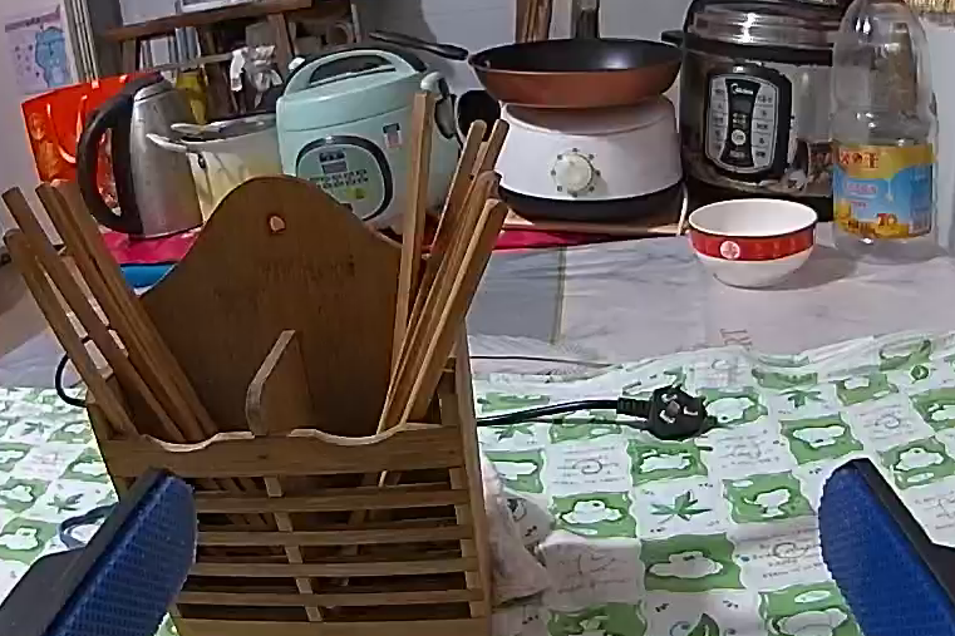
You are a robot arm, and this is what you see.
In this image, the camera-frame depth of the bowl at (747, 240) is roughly 25.4 in.
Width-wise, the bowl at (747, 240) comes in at 4.4 in.
